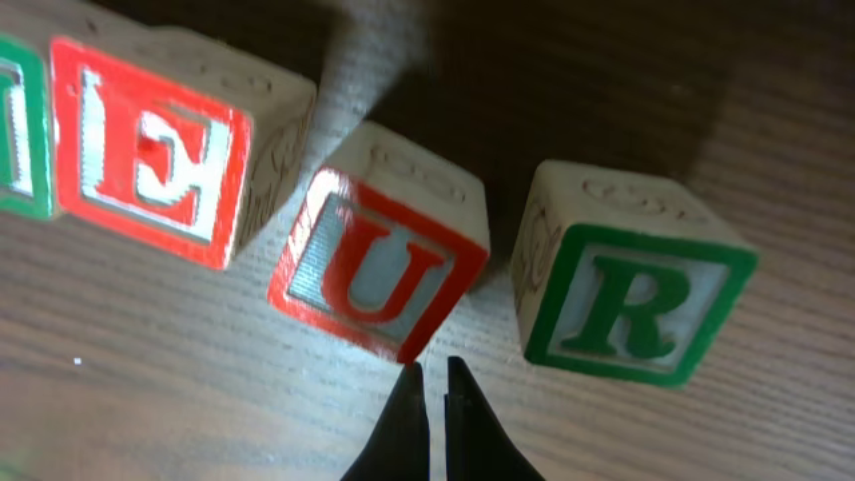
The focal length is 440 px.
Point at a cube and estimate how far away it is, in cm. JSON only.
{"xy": [185, 114], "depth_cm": 6.3}
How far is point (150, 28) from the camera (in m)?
0.086
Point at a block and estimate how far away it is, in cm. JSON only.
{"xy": [388, 253], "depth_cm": 7.0}
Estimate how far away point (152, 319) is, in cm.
12.3
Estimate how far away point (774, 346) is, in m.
0.108
